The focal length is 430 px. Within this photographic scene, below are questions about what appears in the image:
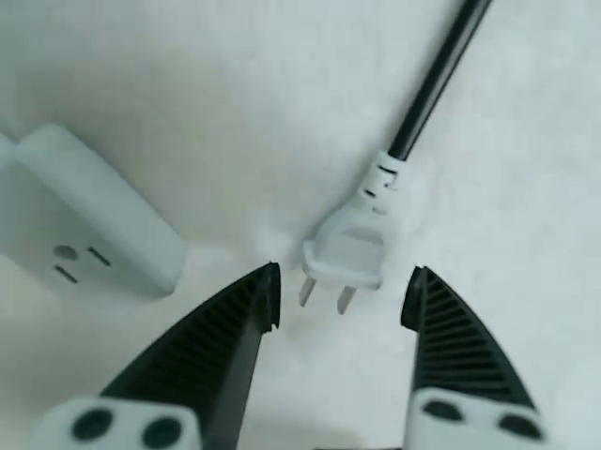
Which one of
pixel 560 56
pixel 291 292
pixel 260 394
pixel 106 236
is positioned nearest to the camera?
pixel 560 56

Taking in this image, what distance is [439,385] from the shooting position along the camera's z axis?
82 mm

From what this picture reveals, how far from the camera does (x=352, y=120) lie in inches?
4.11

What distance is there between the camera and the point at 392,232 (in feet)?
0.416

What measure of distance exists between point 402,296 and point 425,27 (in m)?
0.087

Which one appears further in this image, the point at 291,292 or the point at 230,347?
the point at 291,292

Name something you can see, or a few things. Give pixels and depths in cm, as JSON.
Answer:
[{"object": "white outlet socket", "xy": [94, 225], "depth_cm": 11.8}, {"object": "white two-prong plug", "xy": [349, 253], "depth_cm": 12.9}]

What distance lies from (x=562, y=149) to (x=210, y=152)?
90mm

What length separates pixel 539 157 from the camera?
0.110m

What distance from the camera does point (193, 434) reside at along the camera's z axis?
7.1 cm

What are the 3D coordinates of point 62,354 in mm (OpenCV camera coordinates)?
(-92, 54, 168)

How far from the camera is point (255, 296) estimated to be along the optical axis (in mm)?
114

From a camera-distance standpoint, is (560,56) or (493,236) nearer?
(560,56)

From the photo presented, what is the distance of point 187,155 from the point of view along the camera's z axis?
0.367 feet

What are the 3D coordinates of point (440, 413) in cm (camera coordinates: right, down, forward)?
(2.5, 3.4, 7.5)

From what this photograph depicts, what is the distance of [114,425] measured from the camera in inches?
2.82

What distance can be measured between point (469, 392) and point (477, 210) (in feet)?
0.186
